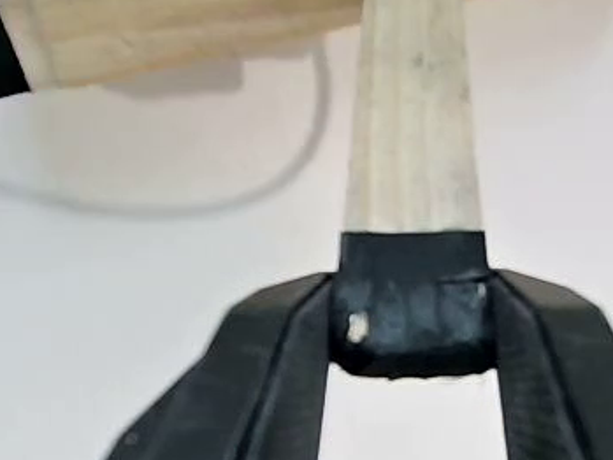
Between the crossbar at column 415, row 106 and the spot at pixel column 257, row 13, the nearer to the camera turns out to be the crossbar at column 415, row 106.
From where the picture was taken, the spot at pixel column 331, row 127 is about 20.1cm away.
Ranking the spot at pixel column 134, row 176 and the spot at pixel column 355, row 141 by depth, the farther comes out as the spot at pixel column 134, row 176.
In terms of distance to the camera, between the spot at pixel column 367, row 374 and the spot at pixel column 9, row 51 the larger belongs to the spot at pixel column 9, row 51.
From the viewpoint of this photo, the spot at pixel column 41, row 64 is 16.1cm away.
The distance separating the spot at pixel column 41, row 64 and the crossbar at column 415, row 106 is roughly 10.8cm.
